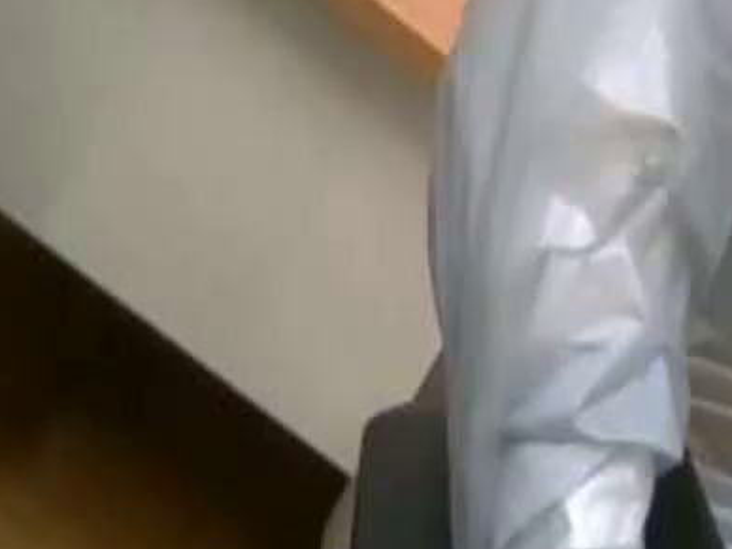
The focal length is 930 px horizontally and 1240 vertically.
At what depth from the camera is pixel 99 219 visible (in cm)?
43.9

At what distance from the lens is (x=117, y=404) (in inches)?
28.96

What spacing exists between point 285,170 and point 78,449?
356mm

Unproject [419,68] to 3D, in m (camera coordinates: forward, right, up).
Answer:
(0.360, 0.021, 0.059)

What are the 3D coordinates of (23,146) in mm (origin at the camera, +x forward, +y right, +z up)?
(437, -157, 44)

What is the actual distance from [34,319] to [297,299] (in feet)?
1.318

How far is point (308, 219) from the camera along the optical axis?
16.16 inches

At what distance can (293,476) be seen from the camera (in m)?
0.770

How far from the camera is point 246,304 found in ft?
1.416

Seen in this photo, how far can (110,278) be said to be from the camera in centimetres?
44.8

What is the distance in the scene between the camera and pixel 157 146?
0.419 metres

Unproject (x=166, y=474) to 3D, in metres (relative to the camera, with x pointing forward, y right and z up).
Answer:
(0.713, -0.152, -0.116)

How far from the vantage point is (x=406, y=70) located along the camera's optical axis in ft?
1.236

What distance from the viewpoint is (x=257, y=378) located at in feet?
1.449

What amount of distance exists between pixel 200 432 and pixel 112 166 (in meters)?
0.360
